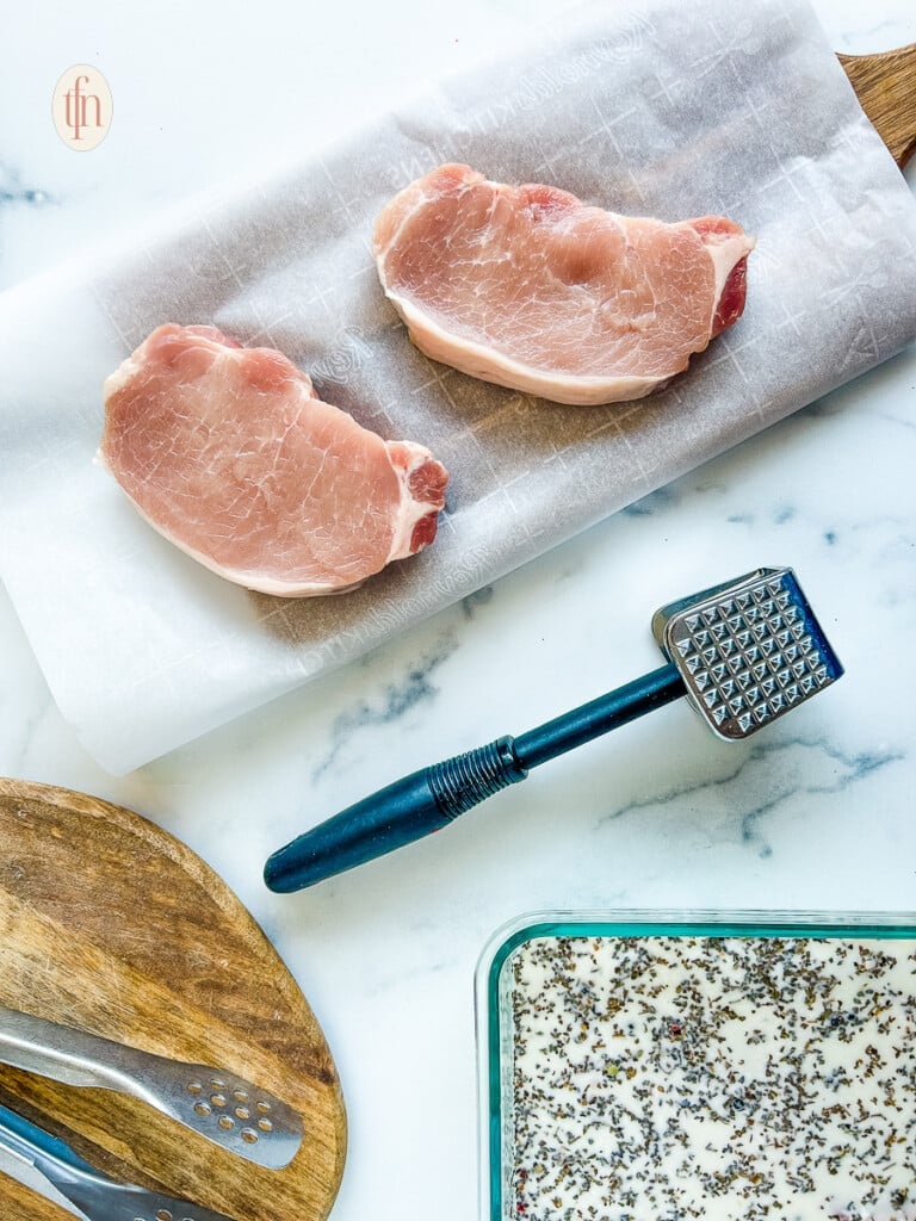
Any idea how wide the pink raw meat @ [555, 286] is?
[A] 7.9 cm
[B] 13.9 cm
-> A
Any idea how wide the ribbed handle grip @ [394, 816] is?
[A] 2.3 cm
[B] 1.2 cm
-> A
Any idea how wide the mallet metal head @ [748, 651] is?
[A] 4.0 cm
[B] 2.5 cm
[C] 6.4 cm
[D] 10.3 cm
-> C
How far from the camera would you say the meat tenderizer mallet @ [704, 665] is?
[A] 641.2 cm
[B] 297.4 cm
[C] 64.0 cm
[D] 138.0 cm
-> C
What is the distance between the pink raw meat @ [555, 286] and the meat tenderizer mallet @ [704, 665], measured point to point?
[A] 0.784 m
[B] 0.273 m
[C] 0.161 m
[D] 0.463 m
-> C
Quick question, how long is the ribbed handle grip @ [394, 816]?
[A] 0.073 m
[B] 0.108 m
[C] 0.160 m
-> B
